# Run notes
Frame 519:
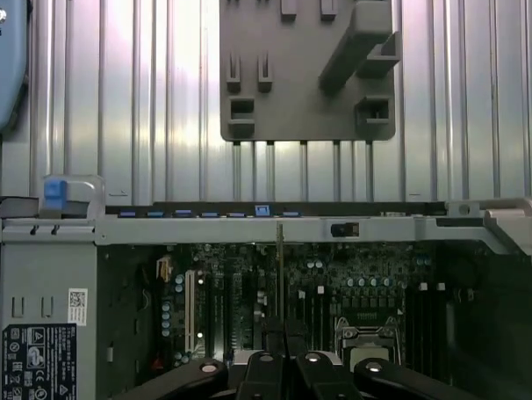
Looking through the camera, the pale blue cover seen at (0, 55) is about 36.6 centimetres away.
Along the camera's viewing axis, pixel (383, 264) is 39.8 centimetres out.
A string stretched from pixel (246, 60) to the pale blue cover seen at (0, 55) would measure 26.6 centimetres.
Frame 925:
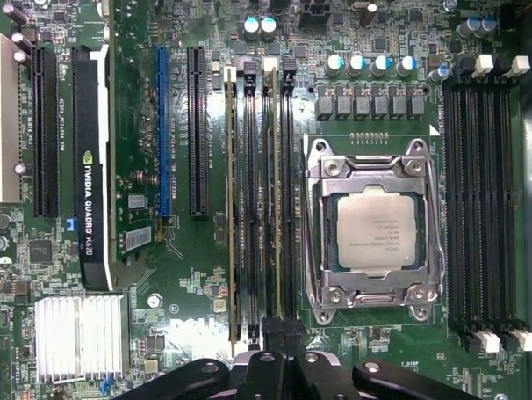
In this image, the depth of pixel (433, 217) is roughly 19.6 centimetres.
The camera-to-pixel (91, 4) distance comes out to 19.0 centimetres.
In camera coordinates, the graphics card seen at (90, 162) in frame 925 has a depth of 12.1 centimetres.
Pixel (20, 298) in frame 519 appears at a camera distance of 23.4 centimetres.
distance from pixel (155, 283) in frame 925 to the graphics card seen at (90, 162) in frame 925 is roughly 9.1 centimetres
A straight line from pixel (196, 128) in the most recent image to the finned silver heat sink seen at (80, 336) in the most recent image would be 12.5 centimetres long.
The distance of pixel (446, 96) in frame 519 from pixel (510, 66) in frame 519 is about 9.1 centimetres.
